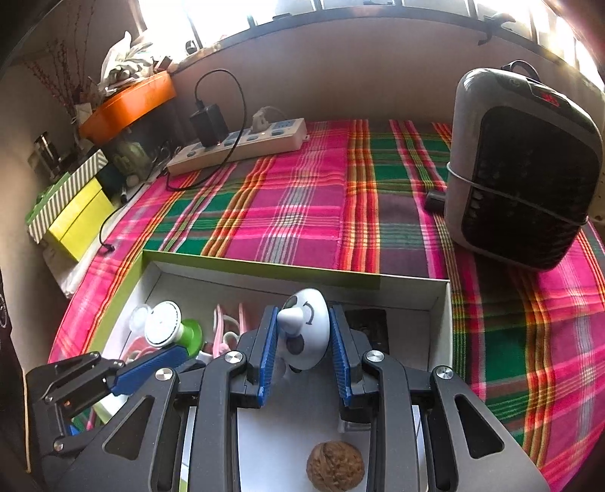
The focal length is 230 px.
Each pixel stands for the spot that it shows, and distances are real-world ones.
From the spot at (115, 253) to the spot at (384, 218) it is 34.7 cm.
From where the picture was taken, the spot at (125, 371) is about 9.3 cm away.
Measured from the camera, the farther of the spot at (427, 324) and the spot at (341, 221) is the spot at (341, 221).
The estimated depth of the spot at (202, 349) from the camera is 14.4 cm.
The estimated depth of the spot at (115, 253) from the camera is 25.8 cm.
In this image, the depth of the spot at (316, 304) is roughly 11.2 cm.
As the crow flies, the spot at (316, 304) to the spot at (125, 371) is 11.9 cm.
